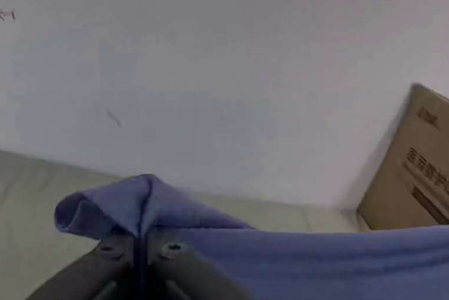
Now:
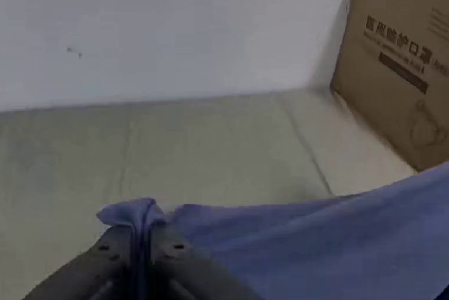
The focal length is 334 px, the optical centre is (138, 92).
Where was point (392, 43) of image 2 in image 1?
[430, 180]
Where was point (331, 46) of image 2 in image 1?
[367, 170]
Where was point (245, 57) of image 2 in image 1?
[281, 165]
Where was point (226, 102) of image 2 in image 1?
[250, 206]
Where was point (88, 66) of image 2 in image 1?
[124, 136]
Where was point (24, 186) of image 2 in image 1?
[27, 241]
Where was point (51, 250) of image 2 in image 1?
out of view
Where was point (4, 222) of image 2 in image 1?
out of view
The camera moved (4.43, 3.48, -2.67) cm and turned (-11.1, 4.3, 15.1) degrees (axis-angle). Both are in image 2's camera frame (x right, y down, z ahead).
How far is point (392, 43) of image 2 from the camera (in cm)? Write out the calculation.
Match in image 1: (430, 180)
Lens distortion: too large to triangulate
Estimated depth ~ 82.8 cm
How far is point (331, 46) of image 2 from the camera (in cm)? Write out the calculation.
Match in image 1: (367, 170)
Lens distortion: too large to triangulate
Estimated depth ~ 107.5 cm
